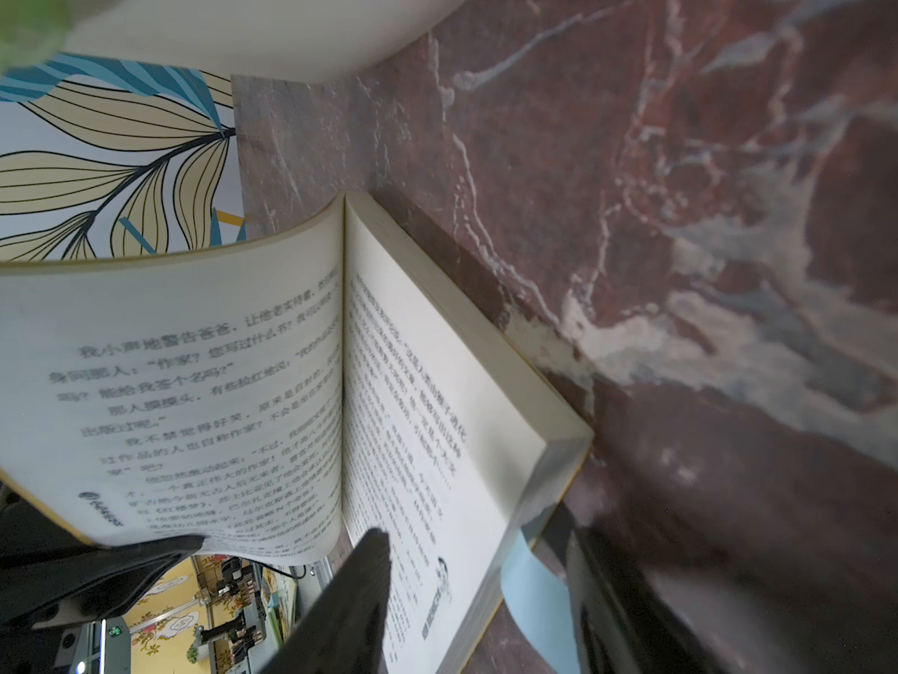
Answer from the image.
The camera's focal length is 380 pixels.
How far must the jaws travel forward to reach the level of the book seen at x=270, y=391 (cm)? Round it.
6

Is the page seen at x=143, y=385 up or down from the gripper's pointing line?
up

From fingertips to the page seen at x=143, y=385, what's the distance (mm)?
113

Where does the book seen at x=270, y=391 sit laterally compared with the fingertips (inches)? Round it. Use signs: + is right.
-3

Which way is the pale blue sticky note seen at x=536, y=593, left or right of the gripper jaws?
right

